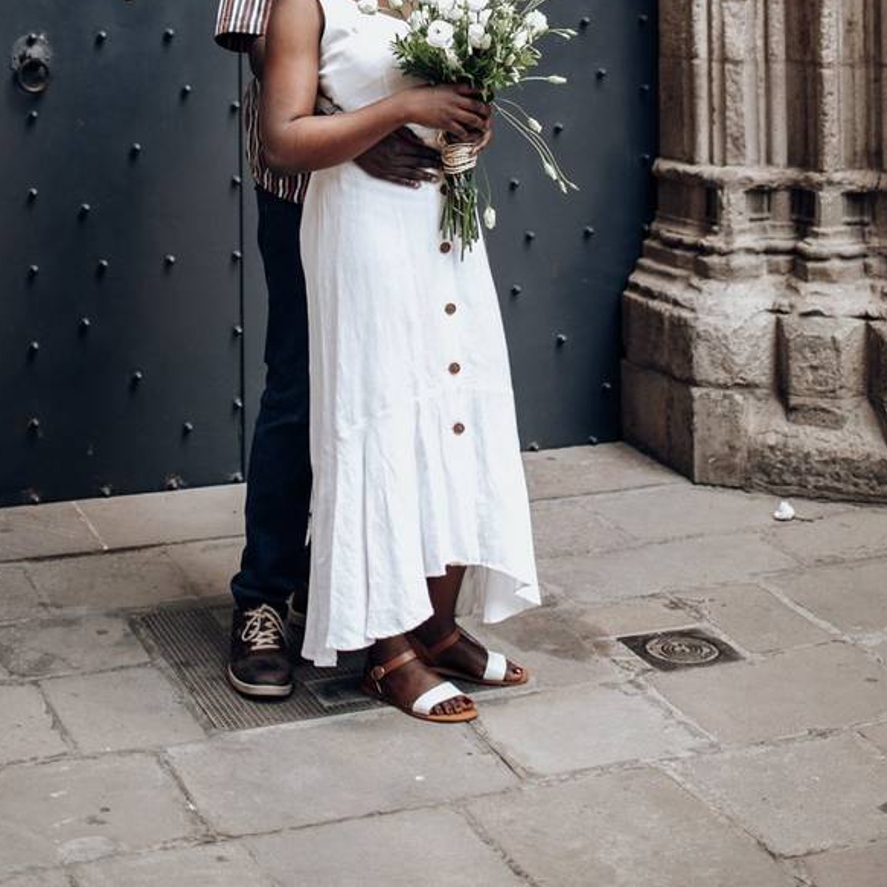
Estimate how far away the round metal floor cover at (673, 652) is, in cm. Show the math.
Edge pixels: (618, 640), (742, 657)
Physical size ≈ 30.3 cm
Apparent size = √((742 - 618)² + (657 - 640)²) = 125 px
Focal length ≈ 2200 px
Depth = focal length × physical size / apparent size = 2200 × 30.3 / 125 = 533.3 cm
